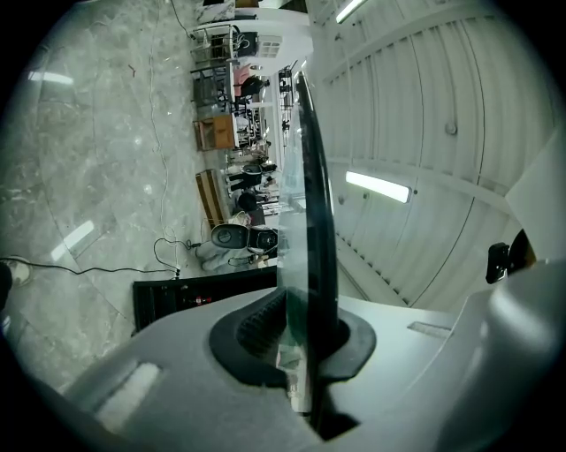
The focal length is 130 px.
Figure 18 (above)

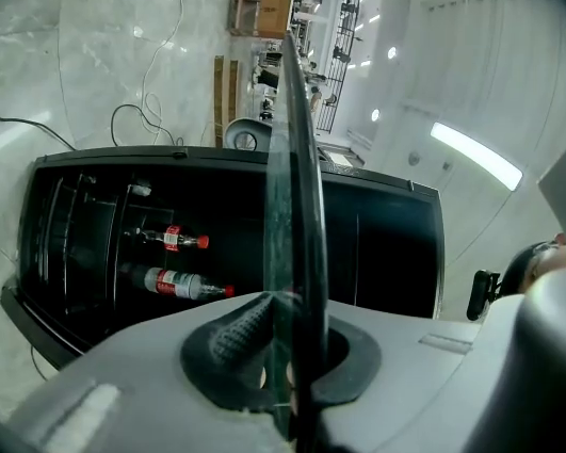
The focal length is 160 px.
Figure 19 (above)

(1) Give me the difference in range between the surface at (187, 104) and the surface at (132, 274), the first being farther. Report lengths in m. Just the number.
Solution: 0.63
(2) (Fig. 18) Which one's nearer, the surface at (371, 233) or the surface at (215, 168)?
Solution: surface at (371, 233)
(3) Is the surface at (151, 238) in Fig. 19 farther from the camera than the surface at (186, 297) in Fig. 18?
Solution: no
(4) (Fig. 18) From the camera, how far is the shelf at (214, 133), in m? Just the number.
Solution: 1.94
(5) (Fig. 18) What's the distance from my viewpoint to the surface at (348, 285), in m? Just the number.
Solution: 2.27
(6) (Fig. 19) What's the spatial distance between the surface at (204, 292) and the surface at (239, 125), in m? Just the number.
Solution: 0.94
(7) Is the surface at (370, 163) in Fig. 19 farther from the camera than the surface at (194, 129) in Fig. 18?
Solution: yes
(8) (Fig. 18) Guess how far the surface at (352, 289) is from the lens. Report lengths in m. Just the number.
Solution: 2.17
